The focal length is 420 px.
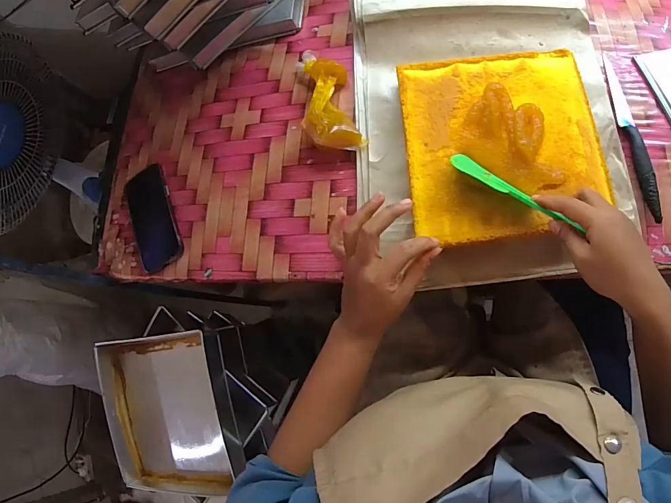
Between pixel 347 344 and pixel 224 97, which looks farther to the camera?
pixel 224 97

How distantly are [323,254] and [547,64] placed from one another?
0.345m

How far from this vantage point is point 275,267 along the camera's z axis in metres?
0.493

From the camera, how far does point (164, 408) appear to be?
1.911ft

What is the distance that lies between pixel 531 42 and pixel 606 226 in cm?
28.4

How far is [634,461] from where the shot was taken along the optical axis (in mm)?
198

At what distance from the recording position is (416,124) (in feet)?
1.416

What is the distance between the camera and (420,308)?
50.6cm

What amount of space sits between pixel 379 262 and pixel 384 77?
0.247 meters

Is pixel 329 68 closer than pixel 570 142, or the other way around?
pixel 570 142

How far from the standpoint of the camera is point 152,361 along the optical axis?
1.950ft

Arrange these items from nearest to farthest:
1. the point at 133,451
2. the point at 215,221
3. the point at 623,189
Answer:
1. the point at 623,189
2. the point at 215,221
3. the point at 133,451

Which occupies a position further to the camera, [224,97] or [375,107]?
[224,97]

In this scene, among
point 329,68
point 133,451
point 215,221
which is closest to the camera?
point 329,68

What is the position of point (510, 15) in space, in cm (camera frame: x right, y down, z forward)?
(21.0, -30.3, 43.0)

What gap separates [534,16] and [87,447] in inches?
68.70

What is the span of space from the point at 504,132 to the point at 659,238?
0.219 metres

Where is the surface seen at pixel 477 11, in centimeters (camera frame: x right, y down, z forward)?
(16.7, -30.6, 43.9)

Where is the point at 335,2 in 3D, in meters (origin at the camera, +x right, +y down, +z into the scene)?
(-0.015, -0.365, 0.535)

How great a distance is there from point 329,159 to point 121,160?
366 mm

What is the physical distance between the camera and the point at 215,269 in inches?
20.34

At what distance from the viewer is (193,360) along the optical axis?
576 millimetres

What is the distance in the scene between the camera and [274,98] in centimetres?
53.0
